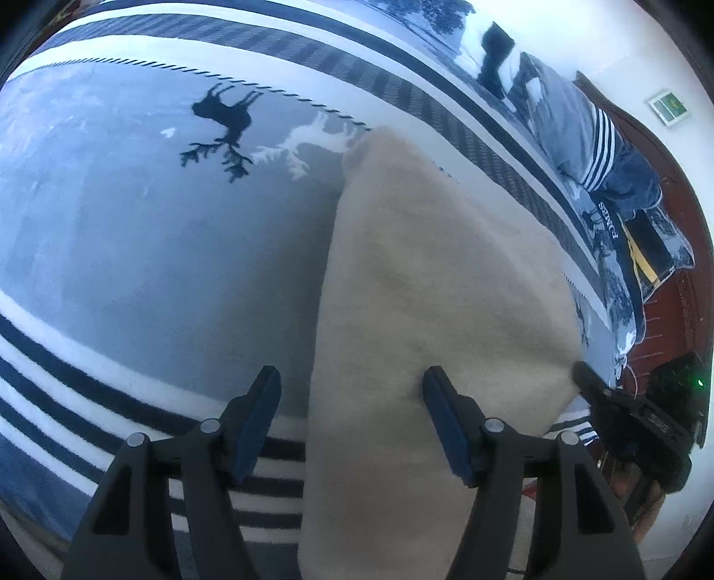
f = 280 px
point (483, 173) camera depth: 31.9 centimetres.
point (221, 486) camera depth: 5.0 centimetres.
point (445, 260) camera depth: 13.9 centimetres.
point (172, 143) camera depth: 14.0 centimetres.
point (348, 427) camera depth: 10.6 centimetres.
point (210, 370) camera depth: 11.4 centimetres.
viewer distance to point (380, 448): 10.7 centimetres.
